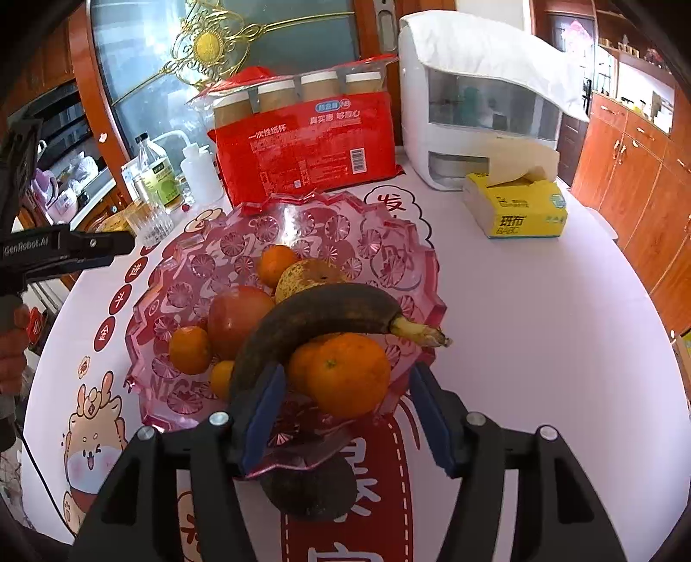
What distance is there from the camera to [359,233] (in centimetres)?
25.9

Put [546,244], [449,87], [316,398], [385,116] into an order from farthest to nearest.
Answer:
1. [385,116]
2. [546,244]
3. [449,87]
4. [316,398]

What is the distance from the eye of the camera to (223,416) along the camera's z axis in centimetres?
7.3

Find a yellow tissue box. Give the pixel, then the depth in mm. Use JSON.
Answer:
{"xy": [516, 208], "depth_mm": 261}

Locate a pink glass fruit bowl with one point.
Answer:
(389,242)

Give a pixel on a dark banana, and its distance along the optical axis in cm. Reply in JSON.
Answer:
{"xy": [320, 318], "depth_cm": 16.2}

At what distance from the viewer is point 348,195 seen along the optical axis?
0.261m

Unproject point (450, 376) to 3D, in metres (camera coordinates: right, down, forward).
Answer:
(0.087, 0.066, 0.203)

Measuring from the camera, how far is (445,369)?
20.8 centimetres

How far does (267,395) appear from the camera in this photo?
90 mm

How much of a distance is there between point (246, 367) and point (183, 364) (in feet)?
0.232

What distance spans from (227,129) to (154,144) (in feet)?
0.883

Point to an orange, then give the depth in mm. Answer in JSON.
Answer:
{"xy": [348, 374], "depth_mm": 124}

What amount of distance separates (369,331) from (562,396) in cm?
19.5

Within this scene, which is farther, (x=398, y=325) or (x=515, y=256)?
(x=515, y=256)

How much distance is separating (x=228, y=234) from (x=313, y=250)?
102 millimetres

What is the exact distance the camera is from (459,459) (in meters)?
0.060

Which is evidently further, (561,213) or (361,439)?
(561,213)

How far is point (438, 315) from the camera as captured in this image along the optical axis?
0.160m

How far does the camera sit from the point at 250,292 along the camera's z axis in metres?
0.201

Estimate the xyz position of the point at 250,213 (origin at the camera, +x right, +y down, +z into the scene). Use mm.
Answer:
(-111, -97, 280)

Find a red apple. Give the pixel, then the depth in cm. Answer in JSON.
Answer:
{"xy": [240, 318], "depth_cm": 18.8}

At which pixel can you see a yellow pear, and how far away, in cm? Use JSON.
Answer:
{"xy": [309, 275], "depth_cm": 20.7}
